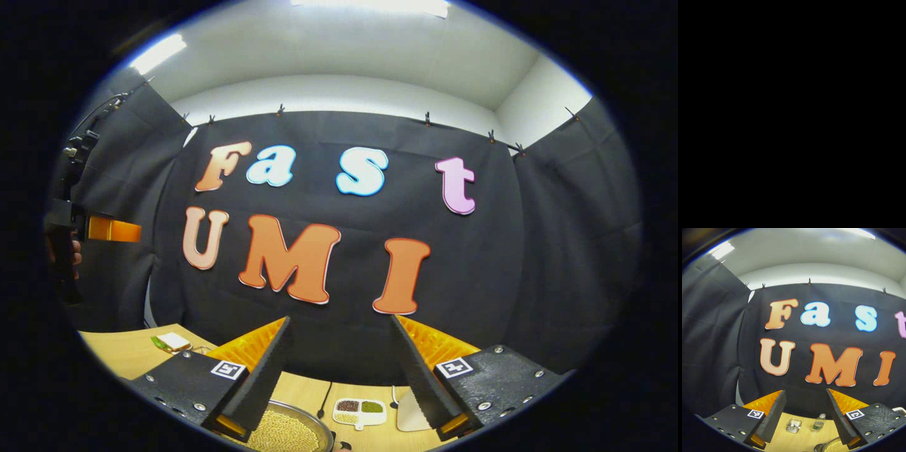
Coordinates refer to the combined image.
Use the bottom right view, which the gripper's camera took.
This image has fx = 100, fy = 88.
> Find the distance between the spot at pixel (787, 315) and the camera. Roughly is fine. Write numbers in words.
twenty-three inches
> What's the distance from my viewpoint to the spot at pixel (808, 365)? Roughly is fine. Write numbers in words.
twenty inches
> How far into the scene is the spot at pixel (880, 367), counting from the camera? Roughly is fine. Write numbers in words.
fourteen inches
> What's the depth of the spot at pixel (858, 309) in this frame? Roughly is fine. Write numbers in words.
seventeen inches
